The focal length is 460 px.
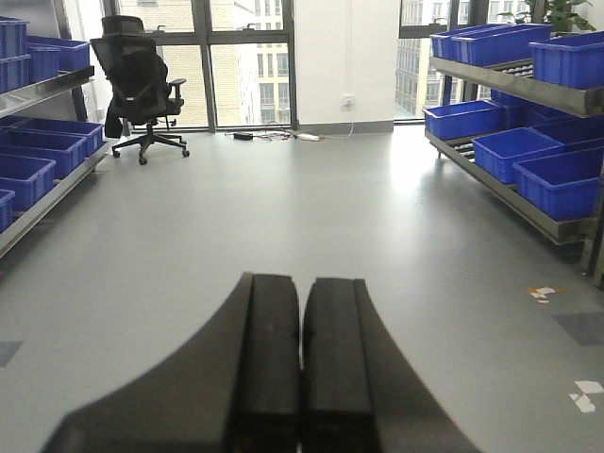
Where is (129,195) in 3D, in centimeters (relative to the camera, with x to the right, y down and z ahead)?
(-104.0, -6.5, 299.2)

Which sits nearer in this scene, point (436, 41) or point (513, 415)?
point (513, 415)

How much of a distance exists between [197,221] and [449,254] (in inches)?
52.06

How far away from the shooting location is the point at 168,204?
2.831 m

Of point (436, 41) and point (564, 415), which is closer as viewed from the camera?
point (564, 415)

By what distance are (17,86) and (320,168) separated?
1945mm

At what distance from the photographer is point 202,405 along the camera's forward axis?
0.069 meters

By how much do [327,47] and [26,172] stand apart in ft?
9.011

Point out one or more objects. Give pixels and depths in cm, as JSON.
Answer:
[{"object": "black office chair", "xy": [142, 85], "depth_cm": 359.2}, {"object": "brushed stainless-steel shelf", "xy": [519, 84], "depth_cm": 215.5}, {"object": "matching rack", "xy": [38, 87], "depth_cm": 240.3}]

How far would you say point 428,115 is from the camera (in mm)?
3413

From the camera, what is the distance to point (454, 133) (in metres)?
3.245

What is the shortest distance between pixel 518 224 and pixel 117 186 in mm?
2463

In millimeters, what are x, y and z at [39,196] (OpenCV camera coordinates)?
(-1240, -45, 2304)

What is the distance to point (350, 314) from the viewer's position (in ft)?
0.323

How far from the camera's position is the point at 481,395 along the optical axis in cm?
135.4

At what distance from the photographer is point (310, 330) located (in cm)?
9.4

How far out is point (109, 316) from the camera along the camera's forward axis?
1749 mm

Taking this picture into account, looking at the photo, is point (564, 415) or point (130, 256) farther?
point (130, 256)
